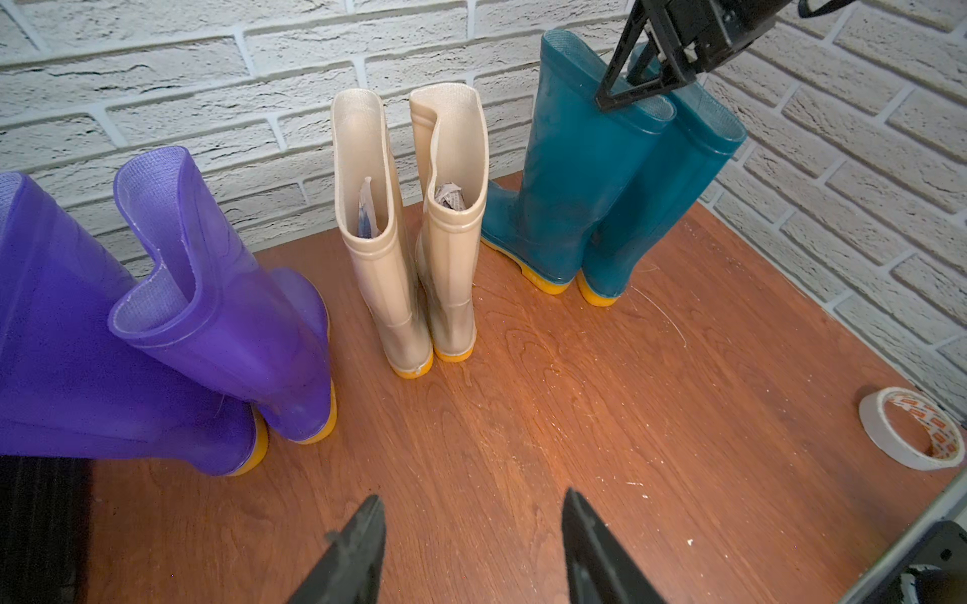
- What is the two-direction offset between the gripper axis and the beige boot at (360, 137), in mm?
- The gripper should go 102 millimeters to the left and 81 millimeters up.
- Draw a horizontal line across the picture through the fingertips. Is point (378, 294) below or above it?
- Point (378, 294) appears above the fingertips in the picture.
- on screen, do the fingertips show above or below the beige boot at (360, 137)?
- The fingertips appear below the beige boot at (360, 137) in the image.
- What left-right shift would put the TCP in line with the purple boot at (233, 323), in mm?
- 147 millimeters to the left, more or less.
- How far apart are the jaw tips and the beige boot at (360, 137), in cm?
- Around 30.2 centimeters to the beige boot at (360, 137).
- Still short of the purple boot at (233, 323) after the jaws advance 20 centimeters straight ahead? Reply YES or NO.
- NO
